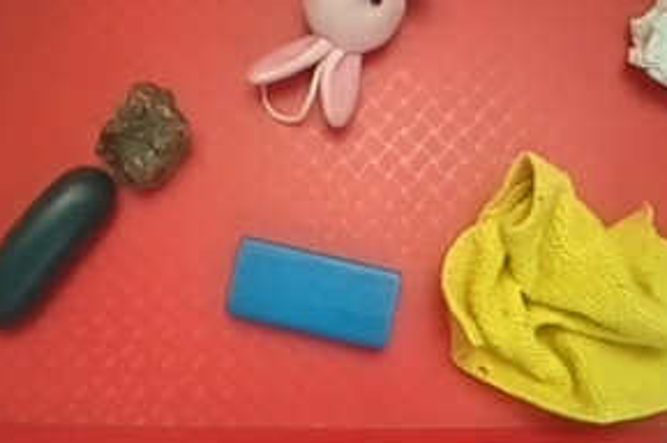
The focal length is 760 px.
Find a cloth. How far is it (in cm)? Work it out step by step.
Location: (580, 301)
Endpoints: (561, 417), (653, 218)
Size in pixels = sqrt((653 - 561)^2 + (417 - 218)^2) = 219 px
True size ≈ 7.7 cm
Depth = focal length * true size / size in pixels = 760 * 7.7 / 219 = 26.7 cm
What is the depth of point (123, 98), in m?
0.278
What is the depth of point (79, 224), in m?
0.271
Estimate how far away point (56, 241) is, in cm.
27.0
